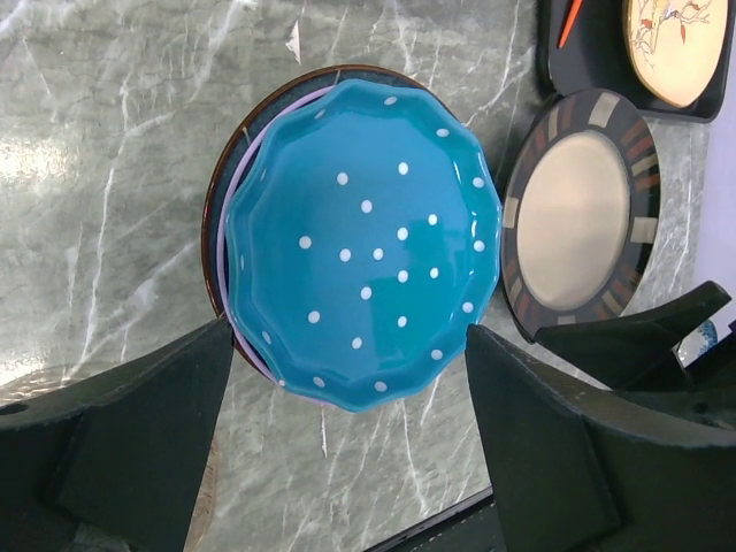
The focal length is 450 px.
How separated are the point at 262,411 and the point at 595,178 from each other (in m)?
0.351

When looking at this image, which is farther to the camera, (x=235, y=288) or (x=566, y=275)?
(x=566, y=275)

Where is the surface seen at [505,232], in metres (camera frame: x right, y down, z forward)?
(0.106, -0.035, 0.344)

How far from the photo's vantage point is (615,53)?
46.7 centimetres

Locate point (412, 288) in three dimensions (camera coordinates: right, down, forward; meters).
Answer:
(0.031, 0.006, 0.307)

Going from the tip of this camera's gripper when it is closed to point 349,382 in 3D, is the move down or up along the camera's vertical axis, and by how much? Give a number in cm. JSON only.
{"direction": "down", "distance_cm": 4.8}

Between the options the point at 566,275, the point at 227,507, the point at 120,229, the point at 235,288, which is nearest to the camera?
the point at 235,288

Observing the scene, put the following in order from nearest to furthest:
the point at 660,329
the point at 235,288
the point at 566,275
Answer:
the point at 235,288, the point at 660,329, the point at 566,275

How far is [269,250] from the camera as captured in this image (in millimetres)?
247

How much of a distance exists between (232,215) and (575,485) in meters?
0.190

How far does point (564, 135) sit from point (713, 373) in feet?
0.680

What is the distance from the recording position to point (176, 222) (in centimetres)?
27.9

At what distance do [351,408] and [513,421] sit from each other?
0.184 meters

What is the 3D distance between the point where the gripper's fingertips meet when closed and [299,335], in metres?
0.120

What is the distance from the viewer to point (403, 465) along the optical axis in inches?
16.15

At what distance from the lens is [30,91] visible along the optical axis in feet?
0.760

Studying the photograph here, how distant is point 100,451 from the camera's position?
0.251 ft

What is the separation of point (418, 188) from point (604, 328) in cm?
16.4

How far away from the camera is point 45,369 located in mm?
255

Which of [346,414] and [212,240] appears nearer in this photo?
[212,240]

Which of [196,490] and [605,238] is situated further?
[605,238]

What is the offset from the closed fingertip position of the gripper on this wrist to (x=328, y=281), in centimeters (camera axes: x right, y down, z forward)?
(-1.7, -1.6, 12.1)

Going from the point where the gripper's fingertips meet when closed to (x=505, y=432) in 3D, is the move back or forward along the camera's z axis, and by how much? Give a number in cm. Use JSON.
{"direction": "back", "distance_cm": 4.3}

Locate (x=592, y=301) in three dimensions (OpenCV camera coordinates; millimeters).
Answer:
(219, 22, 433)

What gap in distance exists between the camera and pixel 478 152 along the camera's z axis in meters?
0.299

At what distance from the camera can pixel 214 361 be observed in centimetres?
13.0

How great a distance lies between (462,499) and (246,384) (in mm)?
278
